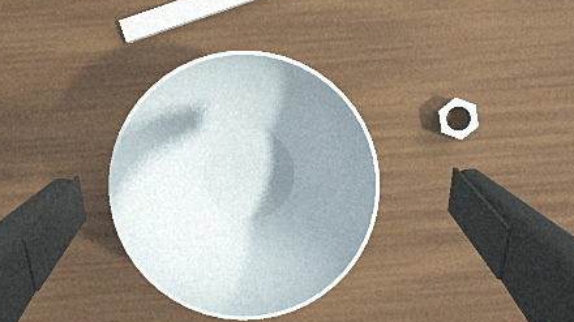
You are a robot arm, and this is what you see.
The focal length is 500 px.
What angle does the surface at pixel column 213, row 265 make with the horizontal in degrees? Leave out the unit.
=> 57
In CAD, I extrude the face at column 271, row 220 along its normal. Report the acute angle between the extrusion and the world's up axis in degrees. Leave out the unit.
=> 41
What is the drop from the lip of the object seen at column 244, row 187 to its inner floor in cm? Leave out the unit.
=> 5.5
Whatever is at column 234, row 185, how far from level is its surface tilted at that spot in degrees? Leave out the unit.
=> 0
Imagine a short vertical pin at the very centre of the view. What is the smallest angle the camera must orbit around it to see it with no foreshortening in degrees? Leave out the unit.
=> 85
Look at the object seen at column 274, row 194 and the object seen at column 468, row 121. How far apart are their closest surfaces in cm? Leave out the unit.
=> 5.6
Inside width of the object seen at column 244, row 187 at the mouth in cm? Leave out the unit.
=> 11.2
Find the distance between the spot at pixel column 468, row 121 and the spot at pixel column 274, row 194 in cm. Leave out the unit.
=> 10.9
